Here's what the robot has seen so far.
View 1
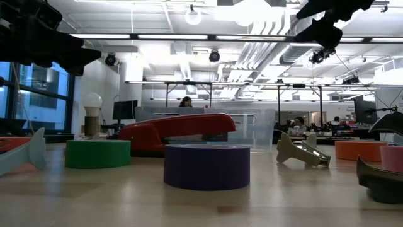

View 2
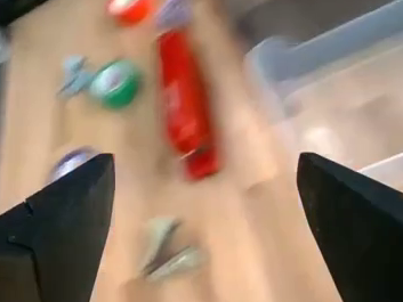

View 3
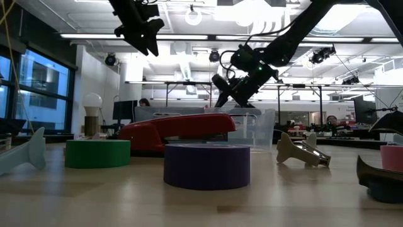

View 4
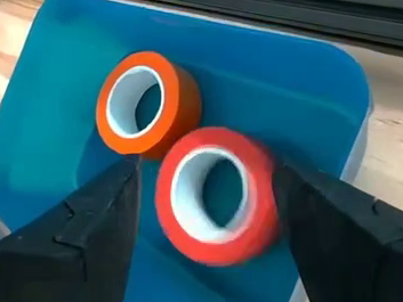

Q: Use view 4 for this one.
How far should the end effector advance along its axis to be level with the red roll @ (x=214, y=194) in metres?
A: 0.071 m
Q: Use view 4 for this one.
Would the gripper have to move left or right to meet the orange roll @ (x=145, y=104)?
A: left
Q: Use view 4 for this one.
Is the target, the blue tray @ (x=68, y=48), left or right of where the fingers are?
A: left
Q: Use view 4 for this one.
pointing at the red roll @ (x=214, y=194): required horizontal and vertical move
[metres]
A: right by 0.010 m and down by 0.059 m
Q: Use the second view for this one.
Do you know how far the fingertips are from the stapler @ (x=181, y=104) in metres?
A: 0.250 m
